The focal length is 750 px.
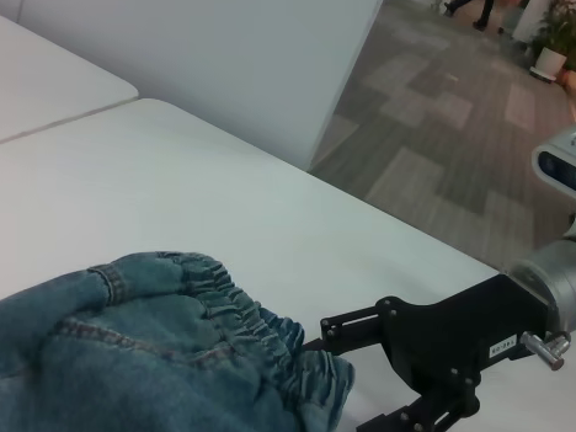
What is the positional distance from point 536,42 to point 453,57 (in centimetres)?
97.6

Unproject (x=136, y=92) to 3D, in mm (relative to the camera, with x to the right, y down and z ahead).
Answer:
(-167, -135, 821)

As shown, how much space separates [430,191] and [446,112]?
3.955ft

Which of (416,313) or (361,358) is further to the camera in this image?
(361,358)

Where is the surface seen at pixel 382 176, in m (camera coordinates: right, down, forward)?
(0.351, -0.147, 2.793)

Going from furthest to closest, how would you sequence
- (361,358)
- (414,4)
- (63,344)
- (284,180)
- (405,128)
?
1. (414,4)
2. (405,128)
3. (284,180)
4. (361,358)
5. (63,344)

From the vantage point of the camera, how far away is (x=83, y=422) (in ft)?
1.235

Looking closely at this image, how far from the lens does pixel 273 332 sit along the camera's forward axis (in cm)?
46.1

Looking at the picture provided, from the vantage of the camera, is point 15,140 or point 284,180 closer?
point 15,140

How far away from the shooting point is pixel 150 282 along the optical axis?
1.482 feet

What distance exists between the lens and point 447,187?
2.947 meters

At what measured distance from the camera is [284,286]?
0.584 metres

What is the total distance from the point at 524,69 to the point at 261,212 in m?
5.637

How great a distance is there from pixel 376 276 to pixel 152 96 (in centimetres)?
36.7

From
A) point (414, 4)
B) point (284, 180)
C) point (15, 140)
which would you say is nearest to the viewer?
point (15, 140)

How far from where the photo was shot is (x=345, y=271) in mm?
641

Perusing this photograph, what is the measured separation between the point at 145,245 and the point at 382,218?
29.6 cm

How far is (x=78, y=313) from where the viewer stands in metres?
0.418

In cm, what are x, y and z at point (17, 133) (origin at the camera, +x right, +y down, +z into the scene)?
(-22.9, -7.0, 63.7)

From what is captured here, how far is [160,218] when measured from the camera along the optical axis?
603 millimetres

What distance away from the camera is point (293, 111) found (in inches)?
32.27

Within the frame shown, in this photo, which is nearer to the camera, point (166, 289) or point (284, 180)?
point (166, 289)

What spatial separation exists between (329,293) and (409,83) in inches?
147.47
